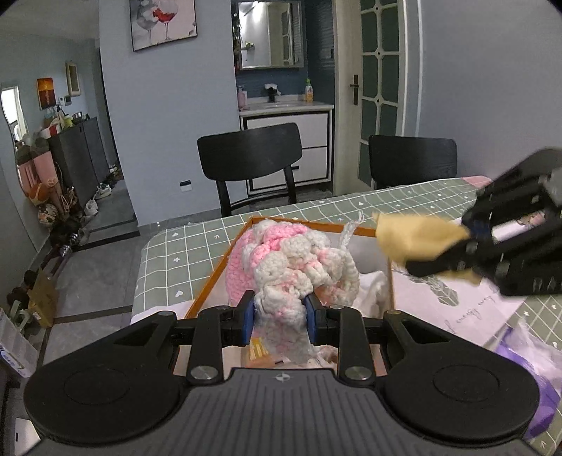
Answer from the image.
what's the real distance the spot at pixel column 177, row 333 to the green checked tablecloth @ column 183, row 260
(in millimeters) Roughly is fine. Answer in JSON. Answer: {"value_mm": 426}
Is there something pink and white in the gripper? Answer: Yes, the gripper is at a bunched-up pink and white item.
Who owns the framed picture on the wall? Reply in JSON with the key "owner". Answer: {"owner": "can't tell from the photo"}
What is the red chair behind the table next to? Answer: The chairs behind the table are black, not red, and one stands in front of a white cabinet.
